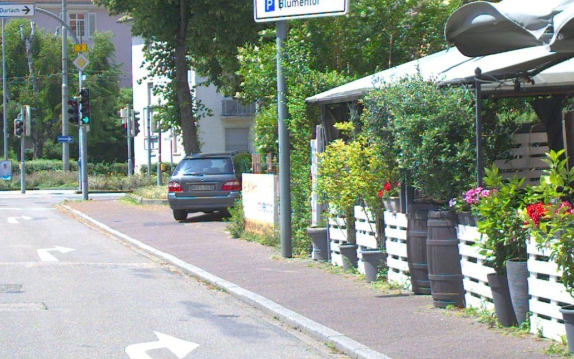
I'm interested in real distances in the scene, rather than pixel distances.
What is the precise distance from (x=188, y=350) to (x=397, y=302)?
454 cm

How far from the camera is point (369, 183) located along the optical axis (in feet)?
71.4

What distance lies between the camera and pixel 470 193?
1811 centimetres

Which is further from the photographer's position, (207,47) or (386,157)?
(207,47)

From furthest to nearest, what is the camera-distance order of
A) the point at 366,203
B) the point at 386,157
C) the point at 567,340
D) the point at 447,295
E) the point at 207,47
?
the point at 207,47
the point at 366,203
the point at 386,157
the point at 447,295
the point at 567,340

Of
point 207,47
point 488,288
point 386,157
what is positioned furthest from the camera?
point 207,47

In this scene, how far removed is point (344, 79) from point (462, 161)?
8.53m

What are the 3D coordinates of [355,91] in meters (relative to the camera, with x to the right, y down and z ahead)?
(0.89, -1.15, 24.87)

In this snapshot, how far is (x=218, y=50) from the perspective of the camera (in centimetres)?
5510

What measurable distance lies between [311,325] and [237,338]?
5.04ft

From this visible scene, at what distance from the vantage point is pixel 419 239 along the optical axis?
2090cm

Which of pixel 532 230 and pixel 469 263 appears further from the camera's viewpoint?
pixel 469 263

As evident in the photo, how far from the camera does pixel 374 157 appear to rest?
21778 millimetres

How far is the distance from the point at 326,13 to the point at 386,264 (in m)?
5.56

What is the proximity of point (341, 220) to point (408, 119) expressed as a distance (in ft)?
11.7

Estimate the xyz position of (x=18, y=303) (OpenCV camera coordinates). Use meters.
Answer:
(-2.83, 1.30, 20.04)

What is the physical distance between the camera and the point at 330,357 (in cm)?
1525

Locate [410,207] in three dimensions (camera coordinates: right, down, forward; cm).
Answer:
(136, 30, 2094)

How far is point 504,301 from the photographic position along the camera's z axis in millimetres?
17325

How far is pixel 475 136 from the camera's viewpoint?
18.1 meters

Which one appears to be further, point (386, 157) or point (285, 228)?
point (285, 228)

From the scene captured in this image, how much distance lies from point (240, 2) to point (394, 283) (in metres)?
30.1

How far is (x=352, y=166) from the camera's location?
932 inches
